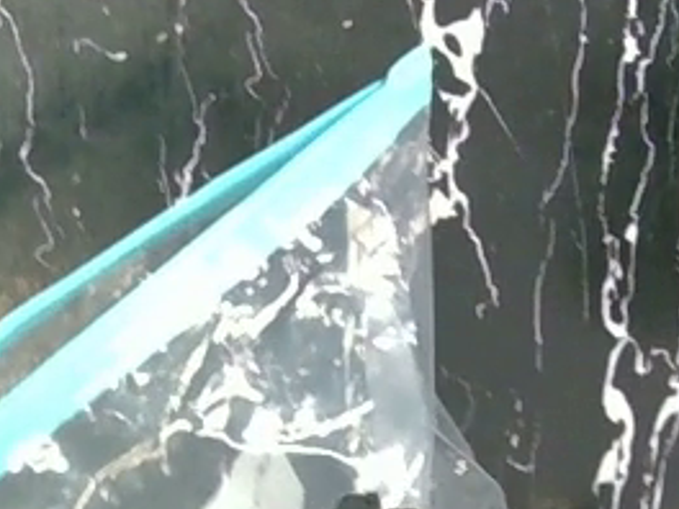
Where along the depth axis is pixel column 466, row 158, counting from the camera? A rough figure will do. 36 centimeters
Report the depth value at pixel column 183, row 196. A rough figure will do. 29 centimeters
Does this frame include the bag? yes
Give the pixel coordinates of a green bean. I don't see any green bean in this image.
